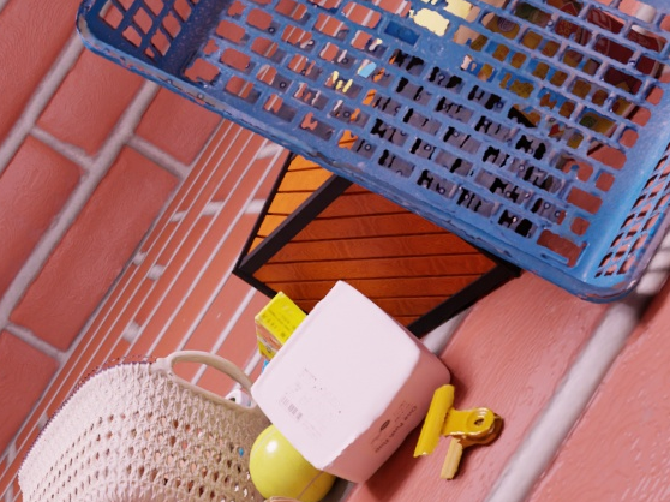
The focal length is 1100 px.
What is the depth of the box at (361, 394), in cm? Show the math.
Edge pixels: (401, 325), (295, 449)
Physical size ~ 11.3 cm
Size in pixels = sqrt((401 - 295)**2 + (449 - 325)**2) = 163 px
Distance = focal length * physical size / size in pixels = 1100 * 11.3 / 163 = 76.3 cm
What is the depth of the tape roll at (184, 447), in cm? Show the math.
Edge pixels: (139, 447), (244, 447)
Physical size ~ 10.2 cm
Size in pixels = 244 - 139 = 105 px
Distance = focal length * physical size / size in pixels = 1100 * 10.2 / 105 = 106.9 cm
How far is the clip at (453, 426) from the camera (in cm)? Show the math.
Edge pixels: (487, 408), (442, 478)
Physical size ~ 5.0 cm
Size in pixels = sqrt((487 - 442)**2 + (478 - 408)**2) = 83 px
Distance = focal length * physical size / size in pixels = 1100 * 5.0 / 83 = 66.3 cm
